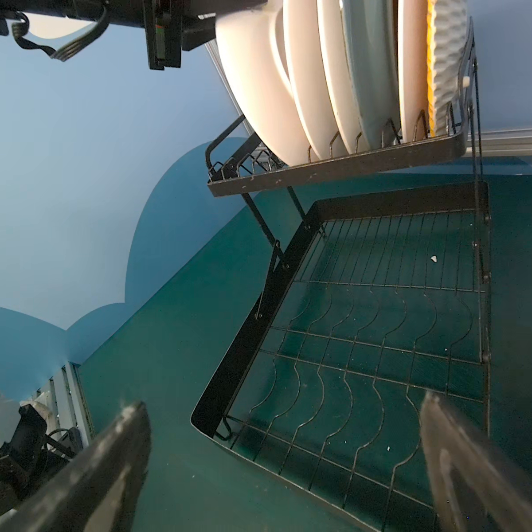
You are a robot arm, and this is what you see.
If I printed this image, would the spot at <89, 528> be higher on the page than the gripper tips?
No
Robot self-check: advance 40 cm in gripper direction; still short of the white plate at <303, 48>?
No
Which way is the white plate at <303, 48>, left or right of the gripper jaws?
right
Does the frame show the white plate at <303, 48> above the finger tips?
Yes
